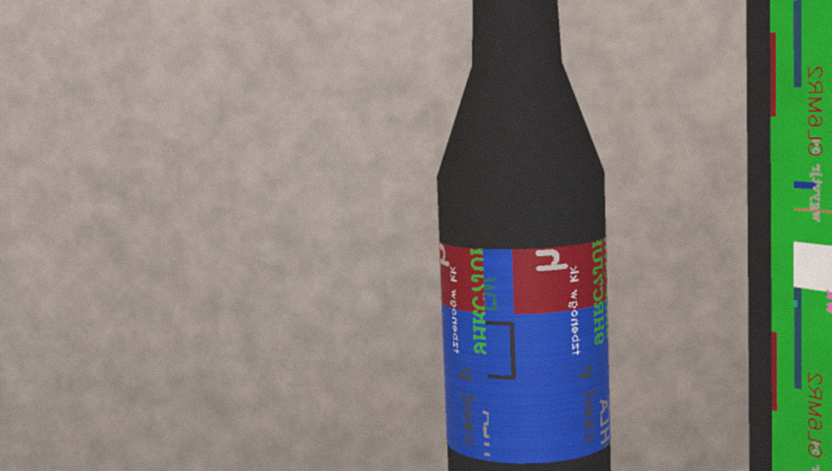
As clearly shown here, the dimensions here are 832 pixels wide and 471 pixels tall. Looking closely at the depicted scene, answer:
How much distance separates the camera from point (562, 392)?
0.449 meters

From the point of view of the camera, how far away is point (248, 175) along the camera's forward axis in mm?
2817

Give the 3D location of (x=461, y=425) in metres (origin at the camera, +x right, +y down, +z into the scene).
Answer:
(0.016, 0.067, 0.462)

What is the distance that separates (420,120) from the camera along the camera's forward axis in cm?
273.1

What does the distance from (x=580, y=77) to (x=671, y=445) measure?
794mm

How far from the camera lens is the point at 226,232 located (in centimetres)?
284.5

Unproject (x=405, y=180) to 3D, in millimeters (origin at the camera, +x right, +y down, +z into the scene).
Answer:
(-22, -117, 2754)

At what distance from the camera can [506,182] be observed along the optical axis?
43.8 centimetres

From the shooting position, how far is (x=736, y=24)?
2.586 meters

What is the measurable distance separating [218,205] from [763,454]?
2518 mm

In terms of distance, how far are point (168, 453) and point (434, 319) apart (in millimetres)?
695

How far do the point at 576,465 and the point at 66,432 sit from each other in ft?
8.849

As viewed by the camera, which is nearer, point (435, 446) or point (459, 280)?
point (459, 280)

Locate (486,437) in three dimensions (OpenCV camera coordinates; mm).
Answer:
(24, 70, 454)

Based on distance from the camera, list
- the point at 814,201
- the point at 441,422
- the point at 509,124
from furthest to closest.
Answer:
the point at 441,422 > the point at 509,124 > the point at 814,201

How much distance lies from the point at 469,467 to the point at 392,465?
2.425 metres

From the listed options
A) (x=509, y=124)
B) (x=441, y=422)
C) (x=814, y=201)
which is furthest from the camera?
(x=441, y=422)

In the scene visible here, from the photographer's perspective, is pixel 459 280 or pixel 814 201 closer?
pixel 814 201

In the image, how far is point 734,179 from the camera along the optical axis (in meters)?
2.628

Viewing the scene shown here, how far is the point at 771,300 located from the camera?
0.373 m

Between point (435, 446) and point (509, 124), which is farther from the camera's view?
point (435, 446)

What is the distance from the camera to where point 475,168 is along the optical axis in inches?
17.48
